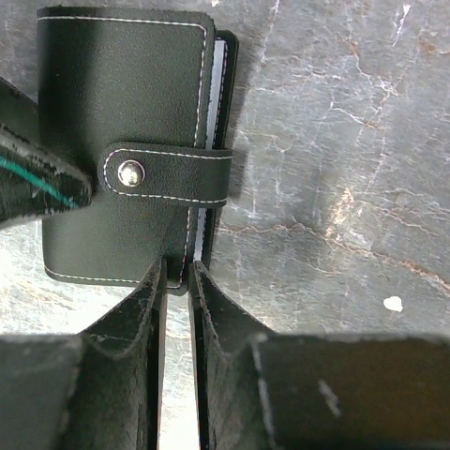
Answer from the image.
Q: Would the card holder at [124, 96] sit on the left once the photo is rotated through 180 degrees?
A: no
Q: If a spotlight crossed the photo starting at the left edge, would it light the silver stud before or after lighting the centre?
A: before
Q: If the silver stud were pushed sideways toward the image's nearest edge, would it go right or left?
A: left
